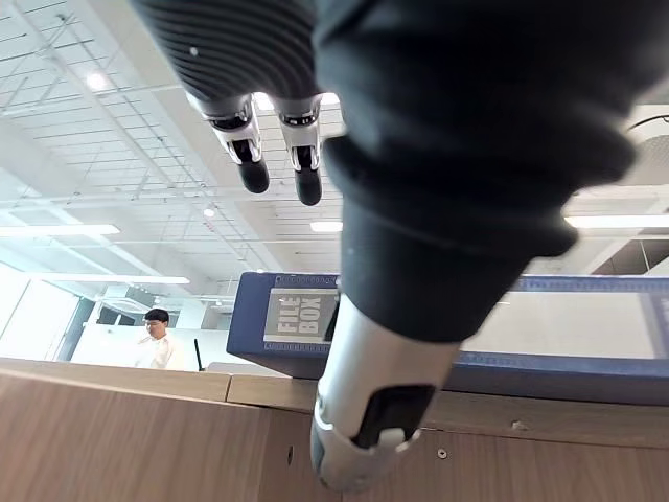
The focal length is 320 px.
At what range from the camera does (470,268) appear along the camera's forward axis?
1.93 inches

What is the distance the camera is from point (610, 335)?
0.374 feet

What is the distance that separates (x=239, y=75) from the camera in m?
0.076

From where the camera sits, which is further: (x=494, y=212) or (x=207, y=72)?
(x=207, y=72)

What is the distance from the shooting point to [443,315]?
0.052 metres

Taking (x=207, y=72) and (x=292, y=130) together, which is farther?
(x=292, y=130)

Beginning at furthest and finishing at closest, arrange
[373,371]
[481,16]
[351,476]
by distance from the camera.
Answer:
1. [351,476]
2. [373,371]
3. [481,16]

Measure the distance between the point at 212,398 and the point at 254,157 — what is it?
15.2 centimetres

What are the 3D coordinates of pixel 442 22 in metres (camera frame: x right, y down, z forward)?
(0.011, -0.027, 0.037)

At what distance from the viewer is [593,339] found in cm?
11.5

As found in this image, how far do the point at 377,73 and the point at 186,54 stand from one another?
0.055 meters

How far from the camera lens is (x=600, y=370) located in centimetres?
11.0

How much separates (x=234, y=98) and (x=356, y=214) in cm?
6.5

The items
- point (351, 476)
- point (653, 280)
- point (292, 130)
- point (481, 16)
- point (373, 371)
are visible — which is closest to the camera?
point (481, 16)

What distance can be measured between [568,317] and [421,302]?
10.1 centimetres

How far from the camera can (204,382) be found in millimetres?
210

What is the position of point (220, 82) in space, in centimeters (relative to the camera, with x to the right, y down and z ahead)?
(-3.2, -4.6, 8.1)

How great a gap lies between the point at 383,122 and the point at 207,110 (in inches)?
3.56

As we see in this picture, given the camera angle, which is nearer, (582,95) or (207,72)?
(582,95)

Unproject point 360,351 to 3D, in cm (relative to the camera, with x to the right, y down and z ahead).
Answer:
(0.3, 1.9, 6.4)

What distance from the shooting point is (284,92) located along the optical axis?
8.3 cm

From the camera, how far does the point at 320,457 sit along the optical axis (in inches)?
3.82

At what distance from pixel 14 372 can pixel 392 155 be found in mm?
323
